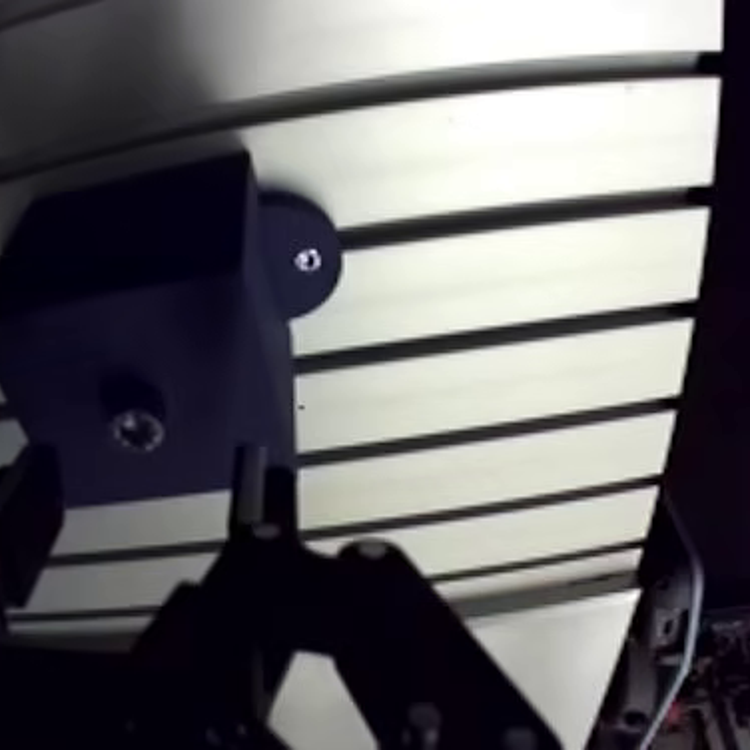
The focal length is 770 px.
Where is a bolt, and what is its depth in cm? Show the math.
Location: (138, 427)
Opposite edges: (110, 430), (164, 430)
Size in pixels = 164 − 110 = 54 px
Physical size ≈ 1.5 cm
Depth = focal length × physical size ÷ size in pixels = 770 × 1.5 ÷ 54 = 21.4 cm
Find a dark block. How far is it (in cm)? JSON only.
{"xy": [128, 324], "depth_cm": 18.8}
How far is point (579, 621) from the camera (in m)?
0.392
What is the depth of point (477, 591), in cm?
38.9
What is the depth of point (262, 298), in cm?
20.7
